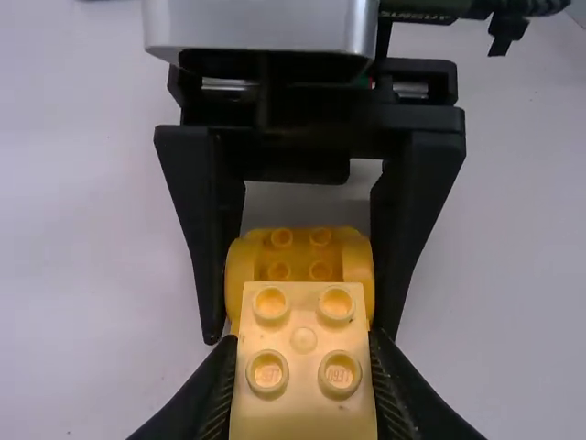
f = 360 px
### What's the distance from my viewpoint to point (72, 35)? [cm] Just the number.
32

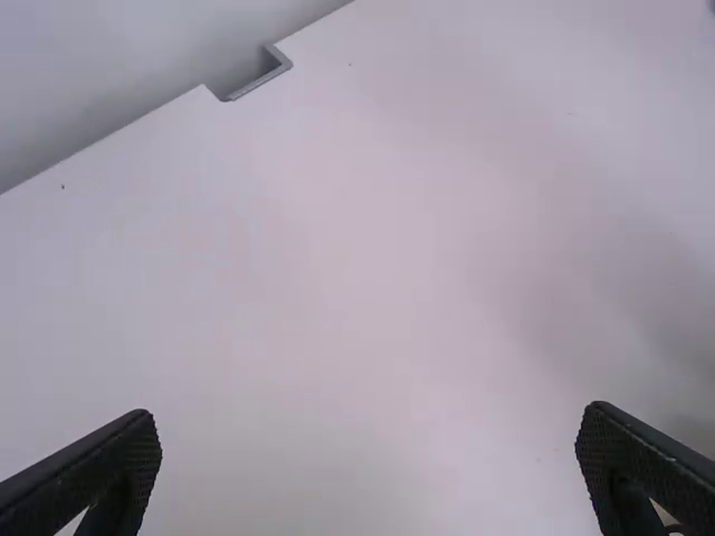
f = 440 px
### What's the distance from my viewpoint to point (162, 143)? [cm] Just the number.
31

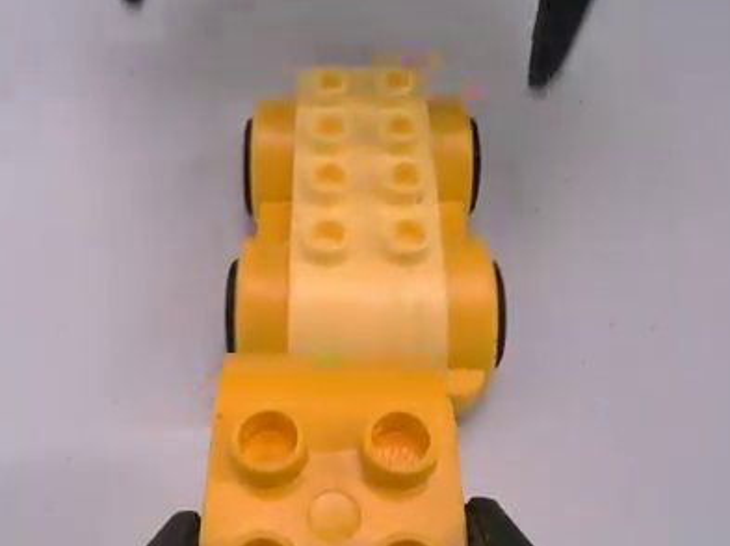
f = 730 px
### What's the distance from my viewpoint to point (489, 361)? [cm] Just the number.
16

